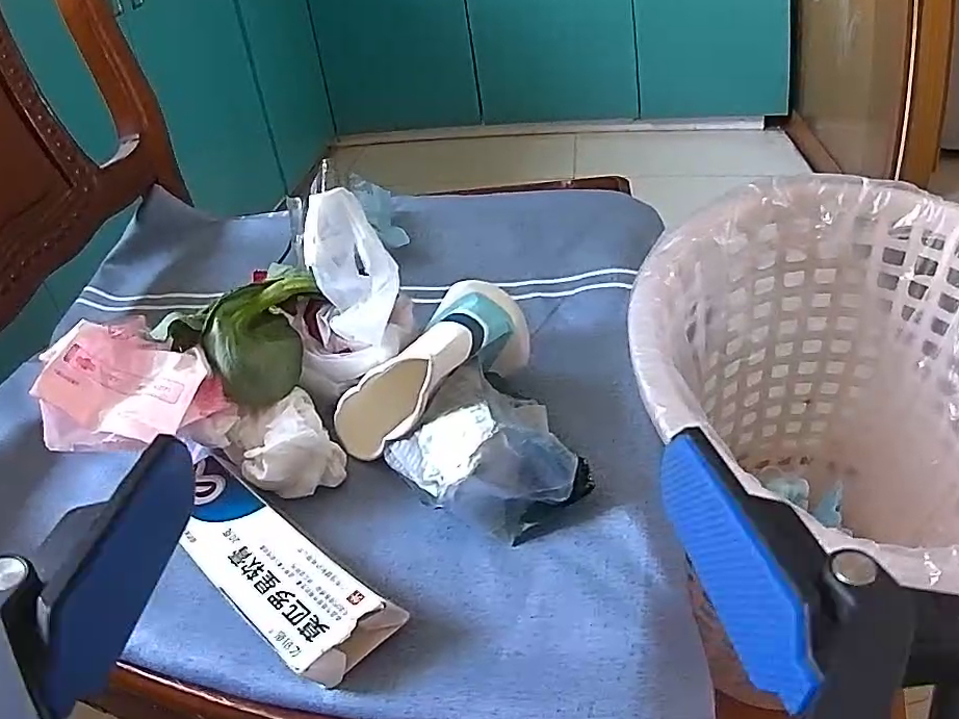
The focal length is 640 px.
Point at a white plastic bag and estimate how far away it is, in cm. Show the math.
Location: (352, 268)
Edges: (321, 192), (382, 340)
Size in pixels = √((382 − 321)² + (340 − 192)²) = 160 px
True size ≈ 7.2 cm
Distance = focal length × true size ÷ size in pixels = 640 × 7.2 ÷ 160 = 28.8 cm
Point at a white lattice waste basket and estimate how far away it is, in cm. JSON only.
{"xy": [866, 338], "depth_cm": 35.5}
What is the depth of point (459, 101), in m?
1.645
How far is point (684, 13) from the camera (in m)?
1.395
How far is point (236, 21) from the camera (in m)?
1.245
